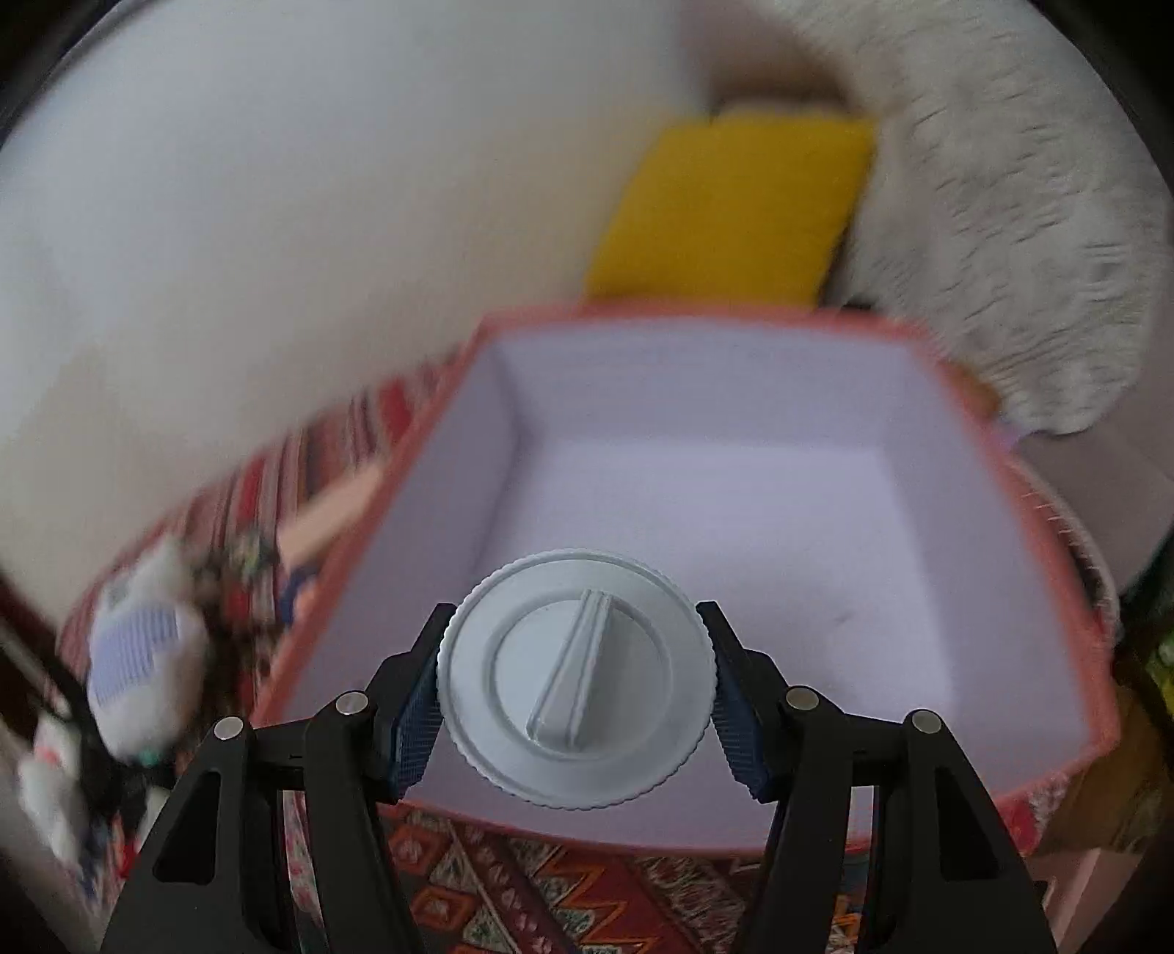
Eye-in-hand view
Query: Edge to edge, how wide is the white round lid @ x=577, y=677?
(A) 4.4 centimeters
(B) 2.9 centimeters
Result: (A) 4.4 centimeters
